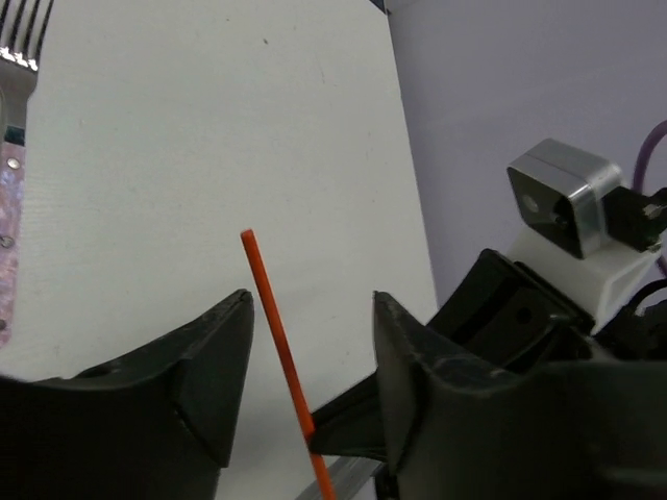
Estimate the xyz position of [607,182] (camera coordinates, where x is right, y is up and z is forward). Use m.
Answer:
(0.109, 0.028, 0.157)

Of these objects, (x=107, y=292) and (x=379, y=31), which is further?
(x=379, y=31)

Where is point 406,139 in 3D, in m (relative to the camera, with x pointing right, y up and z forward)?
(0.154, 0.218, 0.773)

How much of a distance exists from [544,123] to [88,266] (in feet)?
2.41

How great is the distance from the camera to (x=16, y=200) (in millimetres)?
233

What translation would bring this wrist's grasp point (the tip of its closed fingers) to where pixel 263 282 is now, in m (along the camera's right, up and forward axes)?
(-0.018, 0.006, 0.001)

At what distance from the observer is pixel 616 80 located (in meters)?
0.65

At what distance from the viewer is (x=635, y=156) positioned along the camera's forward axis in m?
0.65

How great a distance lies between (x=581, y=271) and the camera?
0.18 m

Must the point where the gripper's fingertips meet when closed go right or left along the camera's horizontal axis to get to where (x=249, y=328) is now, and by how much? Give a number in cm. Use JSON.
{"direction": "left", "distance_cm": 2.1}

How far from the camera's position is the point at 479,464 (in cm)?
5.2

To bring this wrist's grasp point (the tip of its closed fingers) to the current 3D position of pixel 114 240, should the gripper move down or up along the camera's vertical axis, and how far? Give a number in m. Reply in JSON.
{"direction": "up", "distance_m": 0.027}

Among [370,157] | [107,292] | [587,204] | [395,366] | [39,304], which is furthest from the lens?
[370,157]

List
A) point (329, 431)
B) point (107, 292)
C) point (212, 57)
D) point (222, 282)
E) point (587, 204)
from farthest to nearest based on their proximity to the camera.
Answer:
point (212, 57)
point (222, 282)
point (107, 292)
point (329, 431)
point (587, 204)

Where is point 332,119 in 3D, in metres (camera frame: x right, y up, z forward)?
(0.010, 0.182, 0.553)

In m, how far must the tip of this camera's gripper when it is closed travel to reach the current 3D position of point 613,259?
0.13

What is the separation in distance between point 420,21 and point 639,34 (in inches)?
14.52

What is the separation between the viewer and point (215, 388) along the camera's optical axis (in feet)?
0.33

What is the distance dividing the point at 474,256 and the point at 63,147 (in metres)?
0.71

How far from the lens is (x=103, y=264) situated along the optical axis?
27.7cm

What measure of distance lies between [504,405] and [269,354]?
369mm

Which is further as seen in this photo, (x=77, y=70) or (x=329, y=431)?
(x=77, y=70)

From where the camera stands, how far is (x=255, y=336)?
38.4 cm

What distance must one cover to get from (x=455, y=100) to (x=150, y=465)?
839mm

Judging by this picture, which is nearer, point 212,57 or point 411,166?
point 212,57

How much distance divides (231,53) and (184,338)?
1.265 ft

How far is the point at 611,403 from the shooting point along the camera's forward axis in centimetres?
3.2
